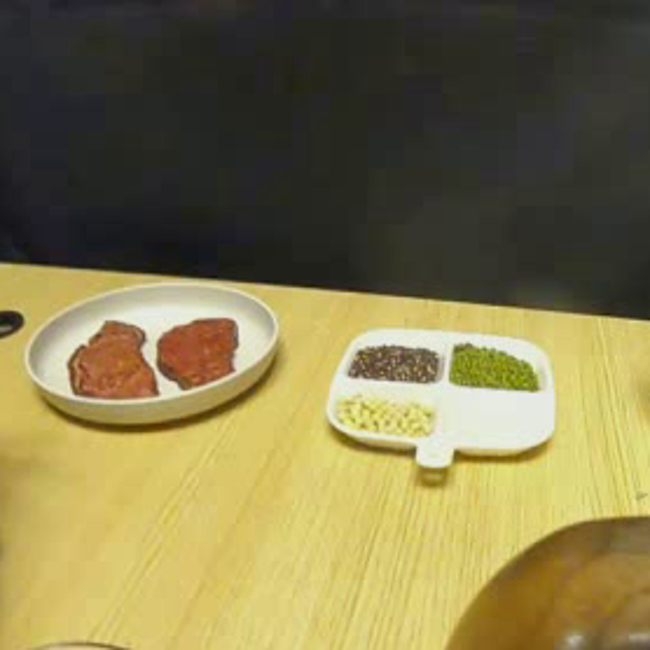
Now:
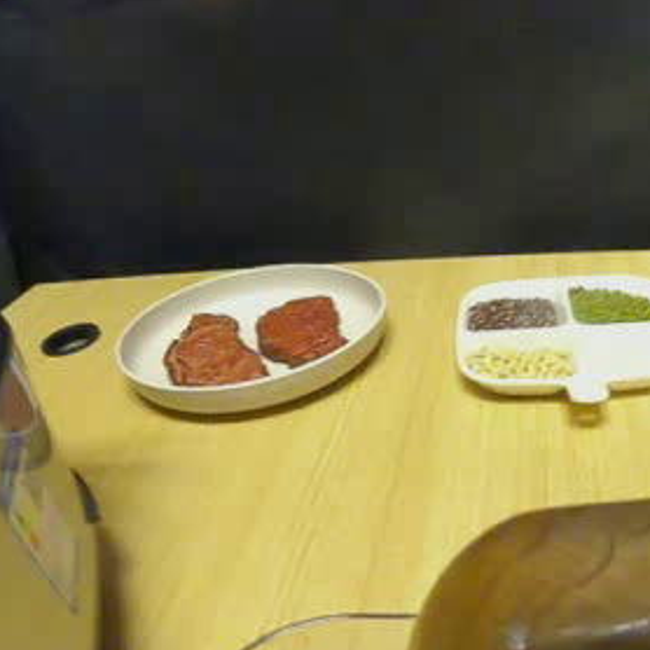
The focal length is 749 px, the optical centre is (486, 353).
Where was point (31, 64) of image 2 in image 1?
[4, 50]
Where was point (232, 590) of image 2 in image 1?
[79, 589]
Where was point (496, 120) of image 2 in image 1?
[422, 164]
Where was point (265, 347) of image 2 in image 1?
[161, 363]
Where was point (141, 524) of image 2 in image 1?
[16, 517]
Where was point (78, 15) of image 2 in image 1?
[52, 9]
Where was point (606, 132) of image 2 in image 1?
[527, 188]
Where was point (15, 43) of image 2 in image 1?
out of view
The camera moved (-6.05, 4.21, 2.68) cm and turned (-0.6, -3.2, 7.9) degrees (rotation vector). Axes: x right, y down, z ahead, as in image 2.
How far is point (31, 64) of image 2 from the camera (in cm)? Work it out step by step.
Same point in image 1: (4, 50)
Lens distortion: too large to triangulate
Estimated depth: about 63.6 cm
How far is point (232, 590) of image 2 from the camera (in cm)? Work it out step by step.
Same point in image 1: (79, 589)
Lens distortion: too large to triangulate
Estimated depth: about 33.2 cm
